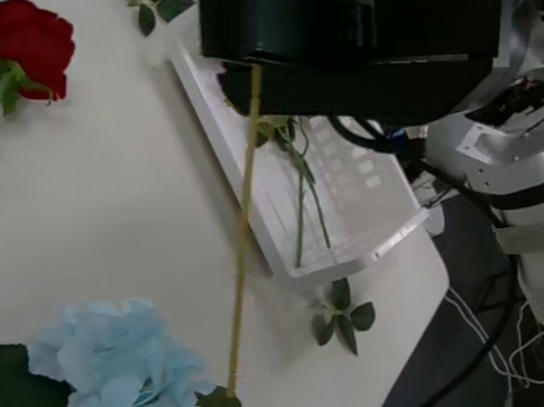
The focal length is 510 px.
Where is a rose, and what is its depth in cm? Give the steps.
Location: (45, 47)
Edges: (9, 62), (65, 19)
Apparent span = sqrt((65 - 9)**2 + (62 - 19)**2) = 71 px
True span ~ 6.4 cm
Distance = focal length * true span / apparent span = 510 * 6.4 / 71 = 46.0 cm
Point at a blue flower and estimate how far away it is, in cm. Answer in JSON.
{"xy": [131, 368], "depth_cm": 33.8}
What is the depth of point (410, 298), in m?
0.87
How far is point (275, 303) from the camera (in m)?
0.62
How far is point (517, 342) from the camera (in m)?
3.14
